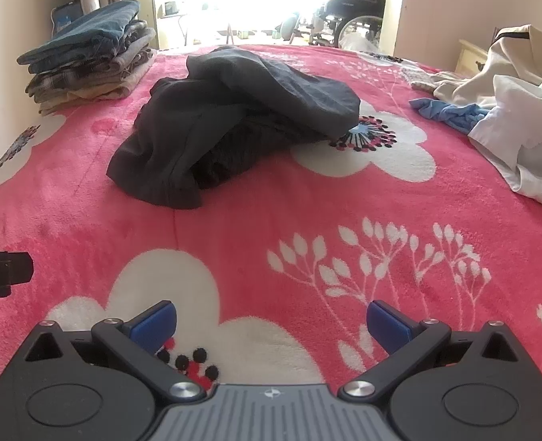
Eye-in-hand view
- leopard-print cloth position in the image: No leopard-print cloth visible
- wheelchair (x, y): (355,9)
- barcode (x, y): Not in view
